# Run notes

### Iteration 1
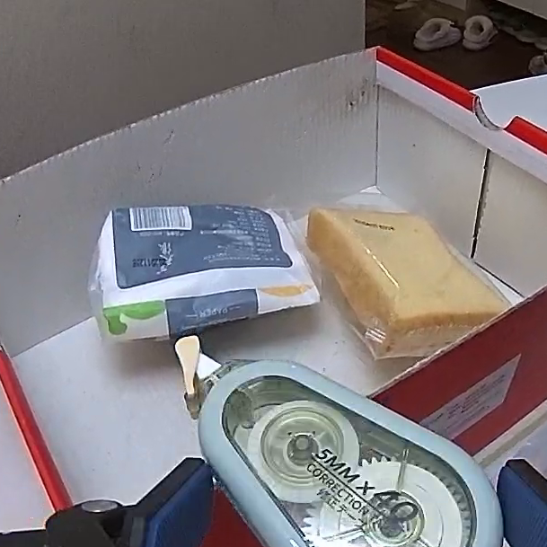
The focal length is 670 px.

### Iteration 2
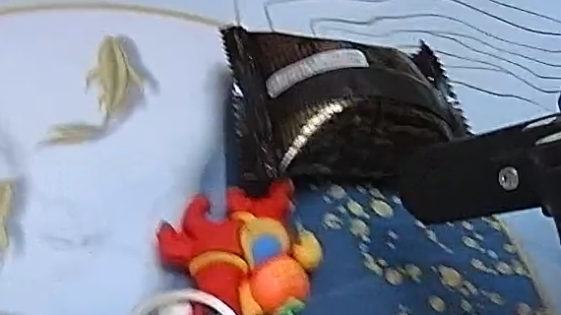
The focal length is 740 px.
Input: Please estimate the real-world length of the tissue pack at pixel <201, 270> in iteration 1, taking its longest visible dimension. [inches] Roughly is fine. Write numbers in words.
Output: Four inches
